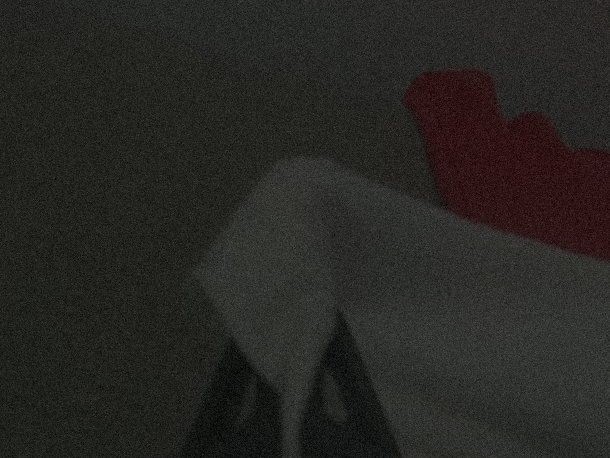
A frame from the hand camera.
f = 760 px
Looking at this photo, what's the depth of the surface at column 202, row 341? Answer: 21.9 cm
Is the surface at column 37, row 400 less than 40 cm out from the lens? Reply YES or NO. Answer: YES
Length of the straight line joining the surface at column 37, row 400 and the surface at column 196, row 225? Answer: 8.7 cm
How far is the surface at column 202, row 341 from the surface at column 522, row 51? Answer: 39.5 cm
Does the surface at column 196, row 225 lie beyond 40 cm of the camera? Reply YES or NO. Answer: NO
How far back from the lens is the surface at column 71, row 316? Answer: 21.4 cm
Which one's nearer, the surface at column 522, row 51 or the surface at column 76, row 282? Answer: The surface at column 76, row 282
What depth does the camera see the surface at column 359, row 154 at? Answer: 33.0 cm
